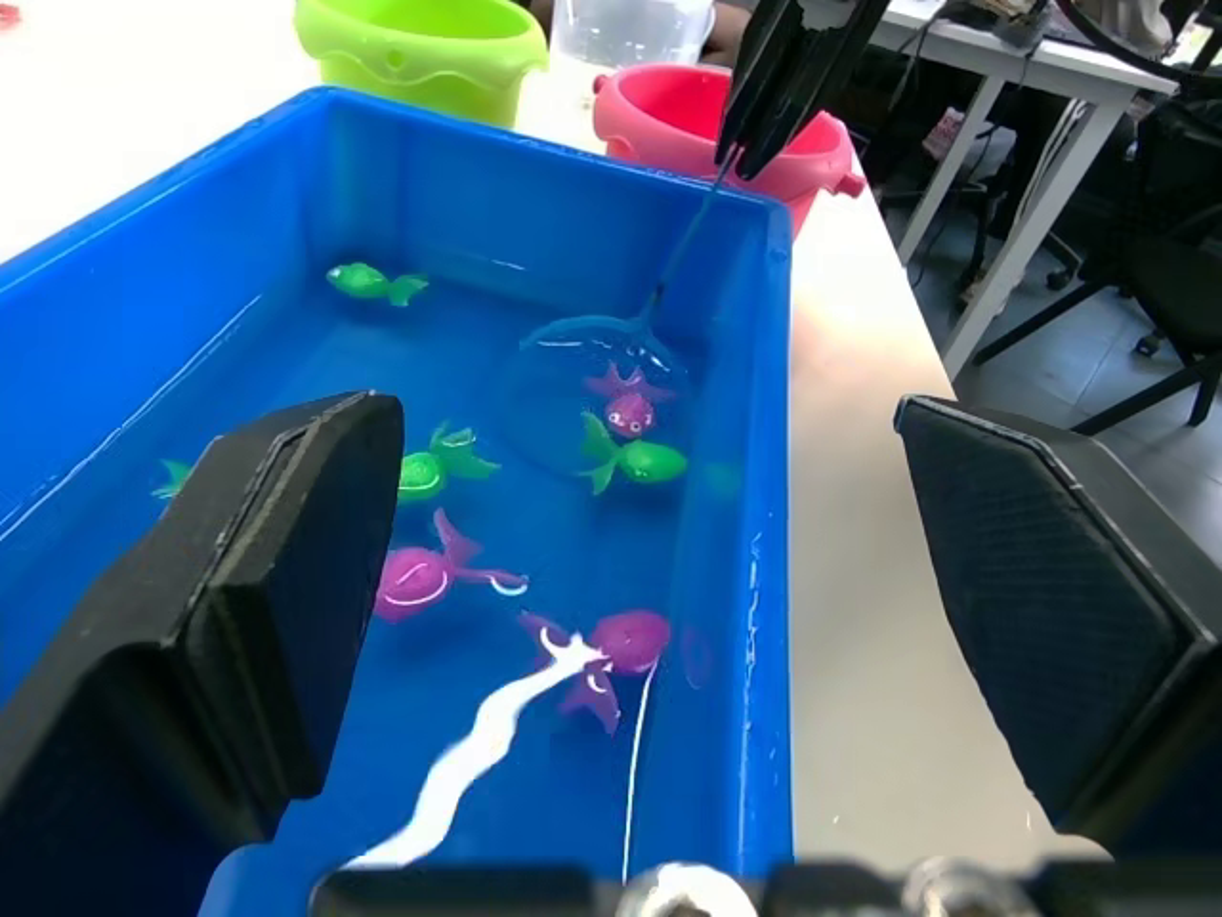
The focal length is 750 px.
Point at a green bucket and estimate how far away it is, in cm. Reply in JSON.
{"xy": [455, 58], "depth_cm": 31.7}
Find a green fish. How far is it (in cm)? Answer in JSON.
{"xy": [363, 281], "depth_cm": 30.3}
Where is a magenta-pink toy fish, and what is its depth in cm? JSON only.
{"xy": [417, 574], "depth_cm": 19.9}
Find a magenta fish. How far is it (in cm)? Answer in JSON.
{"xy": [631, 411], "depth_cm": 26.7}
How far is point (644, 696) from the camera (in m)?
0.189
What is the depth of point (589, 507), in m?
0.235
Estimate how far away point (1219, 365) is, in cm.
119.9
